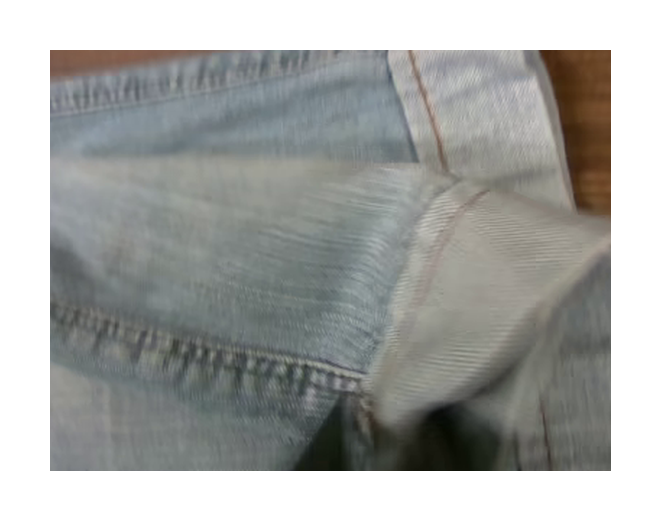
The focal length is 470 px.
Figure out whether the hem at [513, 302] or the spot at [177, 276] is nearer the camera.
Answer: the hem at [513, 302]
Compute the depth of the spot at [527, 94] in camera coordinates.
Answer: about 106 millimeters
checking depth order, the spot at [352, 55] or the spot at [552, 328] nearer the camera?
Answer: the spot at [552, 328]
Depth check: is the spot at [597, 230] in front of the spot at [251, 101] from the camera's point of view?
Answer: yes
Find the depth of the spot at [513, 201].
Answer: about 109 millimeters
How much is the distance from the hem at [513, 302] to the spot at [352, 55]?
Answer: about 81 millimeters
